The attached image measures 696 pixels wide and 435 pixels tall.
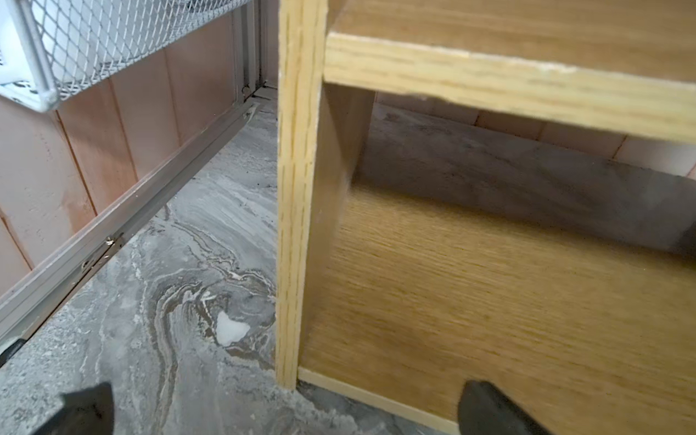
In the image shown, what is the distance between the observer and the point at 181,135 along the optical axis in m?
0.364

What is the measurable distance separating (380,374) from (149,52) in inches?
7.53

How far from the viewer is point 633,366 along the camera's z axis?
0.718 ft

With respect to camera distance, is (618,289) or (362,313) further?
(618,289)

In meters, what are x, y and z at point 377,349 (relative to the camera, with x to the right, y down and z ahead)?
(0.013, 0.063, 0.201)

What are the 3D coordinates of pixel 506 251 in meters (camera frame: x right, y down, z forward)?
(0.100, 0.019, 0.265)

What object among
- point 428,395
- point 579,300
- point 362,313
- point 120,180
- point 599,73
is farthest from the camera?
point 120,180

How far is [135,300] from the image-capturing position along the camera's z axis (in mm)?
222

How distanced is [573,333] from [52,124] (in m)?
0.362

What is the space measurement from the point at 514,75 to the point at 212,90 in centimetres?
37.8

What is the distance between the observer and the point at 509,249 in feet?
0.873

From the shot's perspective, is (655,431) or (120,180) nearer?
(655,431)

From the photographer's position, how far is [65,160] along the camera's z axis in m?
0.260

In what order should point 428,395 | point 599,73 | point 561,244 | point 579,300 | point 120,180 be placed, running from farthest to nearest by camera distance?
point 120,180
point 561,244
point 579,300
point 428,395
point 599,73

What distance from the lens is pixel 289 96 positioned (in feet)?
0.295

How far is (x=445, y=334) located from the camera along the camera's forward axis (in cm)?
21.3

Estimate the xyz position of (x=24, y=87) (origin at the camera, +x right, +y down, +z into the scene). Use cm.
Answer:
(-13.1, -4.9, 12.7)

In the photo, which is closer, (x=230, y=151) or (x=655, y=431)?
(x=655, y=431)

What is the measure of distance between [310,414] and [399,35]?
0.574 feet

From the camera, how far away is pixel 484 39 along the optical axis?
8.7 cm

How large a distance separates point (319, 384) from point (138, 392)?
9.6 centimetres

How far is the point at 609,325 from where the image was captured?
0.234 meters

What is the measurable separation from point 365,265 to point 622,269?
16.2cm
